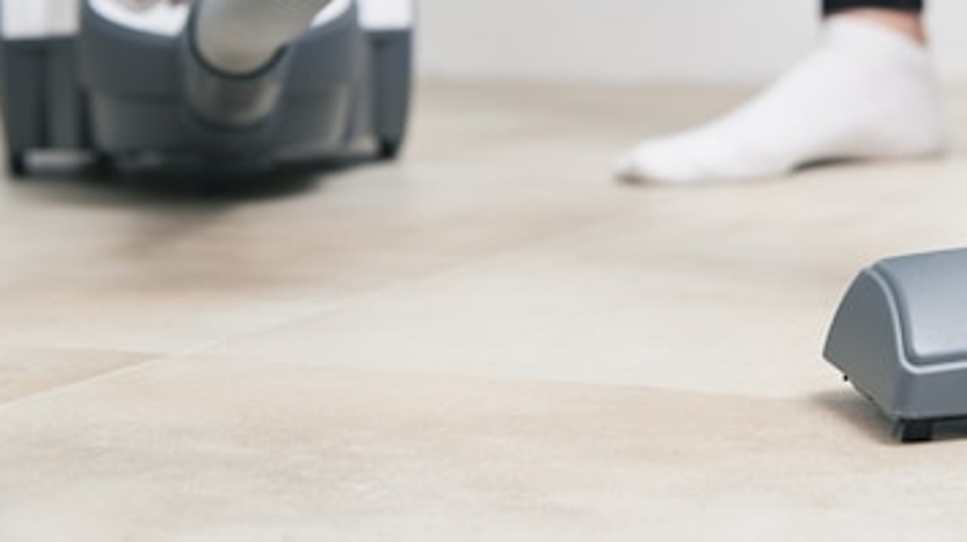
The straight-line distance between the spot at pixel (107, 25) and the white sock at (813, 113) is 0.41 m.
From where the picture was taken, the spot at pixel (167, 50) is about 1.79 m away.
The white sock at (813, 113) has a depth from the camera of 1.94 m.
Relative to the camera, the spot at pixel (25, 23) sits at a depth of 1.91 m.
